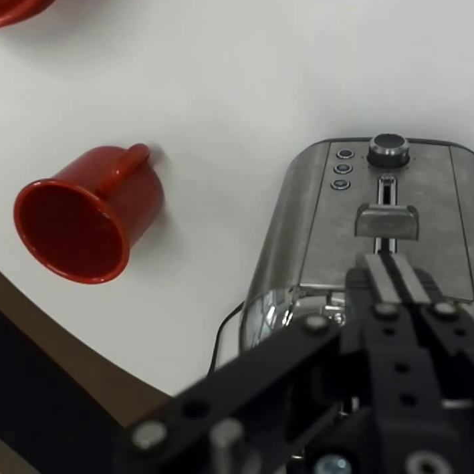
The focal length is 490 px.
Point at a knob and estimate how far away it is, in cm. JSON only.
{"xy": [388, 150], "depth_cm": 31.5}
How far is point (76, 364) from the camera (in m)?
0.89
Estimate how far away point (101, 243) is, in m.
0.41
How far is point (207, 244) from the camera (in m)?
0.46
